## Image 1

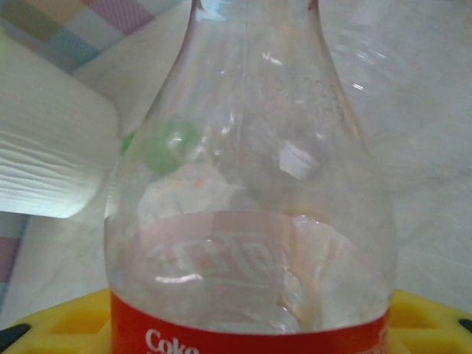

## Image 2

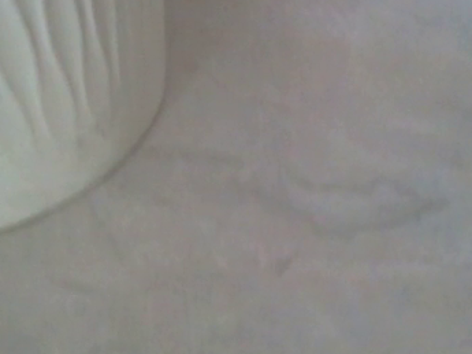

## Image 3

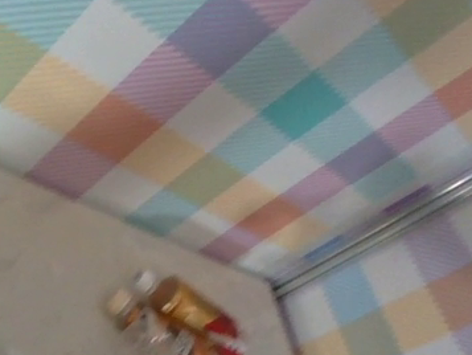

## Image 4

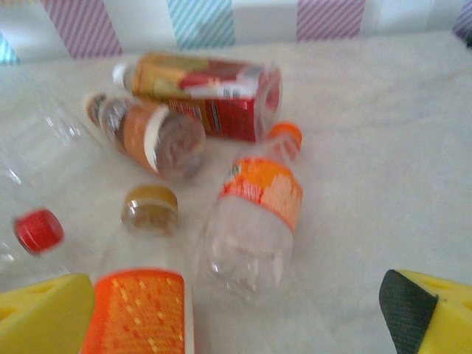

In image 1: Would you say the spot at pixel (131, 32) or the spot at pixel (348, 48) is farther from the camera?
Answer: the spot at pixel (131, 32)
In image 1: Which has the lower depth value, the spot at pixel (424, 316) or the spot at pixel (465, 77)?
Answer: the spot at pixel (424, 316)
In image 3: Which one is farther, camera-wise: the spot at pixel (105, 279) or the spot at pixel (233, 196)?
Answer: the spot at pixel (233, 196)
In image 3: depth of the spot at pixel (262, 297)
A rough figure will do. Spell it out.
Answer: ninety-eight centimetres
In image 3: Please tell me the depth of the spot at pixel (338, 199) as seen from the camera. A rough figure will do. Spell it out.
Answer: eighty-nine centimetres
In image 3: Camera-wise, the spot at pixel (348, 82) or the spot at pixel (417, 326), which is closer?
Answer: the spot at pixel (348, 82)
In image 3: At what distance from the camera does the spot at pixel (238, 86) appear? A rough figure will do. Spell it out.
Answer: sixty-three centimetres
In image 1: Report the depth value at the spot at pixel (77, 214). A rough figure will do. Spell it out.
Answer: forty-seven centimetres
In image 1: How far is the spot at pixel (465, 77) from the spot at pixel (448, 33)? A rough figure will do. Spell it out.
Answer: four centimetres
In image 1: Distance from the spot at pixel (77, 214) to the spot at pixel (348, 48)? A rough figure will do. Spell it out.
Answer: forty-four centimetres
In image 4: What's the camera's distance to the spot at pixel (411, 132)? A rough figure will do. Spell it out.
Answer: twenty-eight centimetres
